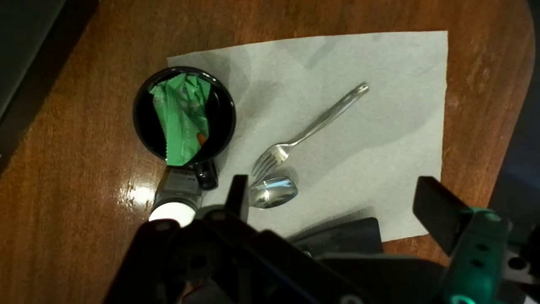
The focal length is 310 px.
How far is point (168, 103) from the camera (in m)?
0.253
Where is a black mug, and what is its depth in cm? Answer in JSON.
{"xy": [220, 110], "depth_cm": 28.0}
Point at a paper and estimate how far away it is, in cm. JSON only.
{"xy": [359, 163], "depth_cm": 40.5}
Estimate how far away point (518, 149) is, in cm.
46.7
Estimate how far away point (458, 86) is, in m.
0.415
